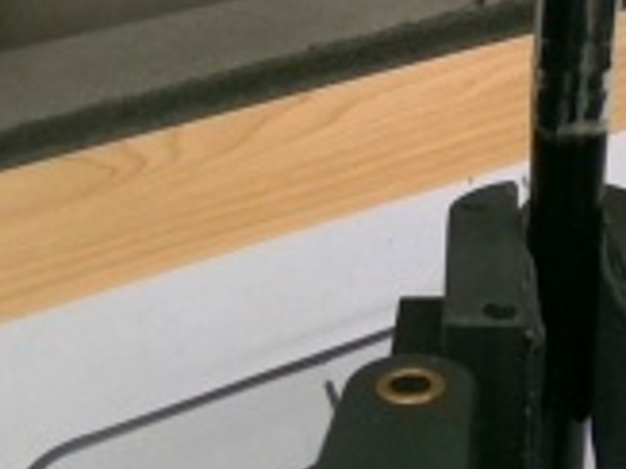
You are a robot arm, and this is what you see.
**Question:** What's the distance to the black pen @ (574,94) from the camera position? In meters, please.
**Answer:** Maybe 0.079 m.

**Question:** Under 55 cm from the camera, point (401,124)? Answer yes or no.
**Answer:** yes

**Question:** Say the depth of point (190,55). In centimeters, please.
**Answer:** Estimated at 145.6 cm.

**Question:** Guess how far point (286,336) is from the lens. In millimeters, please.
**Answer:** 253 mm from the camera.

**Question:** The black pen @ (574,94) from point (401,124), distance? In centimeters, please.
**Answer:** approx 26.6 cm

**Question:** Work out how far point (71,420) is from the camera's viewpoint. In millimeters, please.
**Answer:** It's 245 mm away.

